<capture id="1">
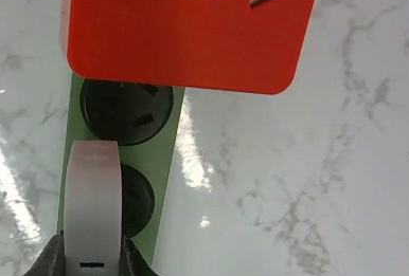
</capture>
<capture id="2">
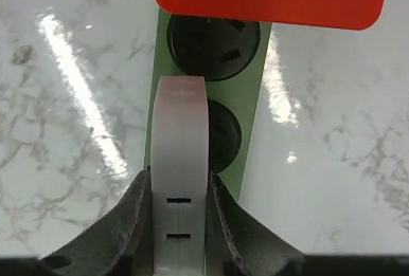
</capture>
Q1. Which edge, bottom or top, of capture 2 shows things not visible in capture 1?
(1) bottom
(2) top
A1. 1

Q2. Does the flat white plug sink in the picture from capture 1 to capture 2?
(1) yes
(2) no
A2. 2

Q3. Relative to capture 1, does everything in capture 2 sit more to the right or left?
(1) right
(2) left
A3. 1

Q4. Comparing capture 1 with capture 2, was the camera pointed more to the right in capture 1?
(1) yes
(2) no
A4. 1

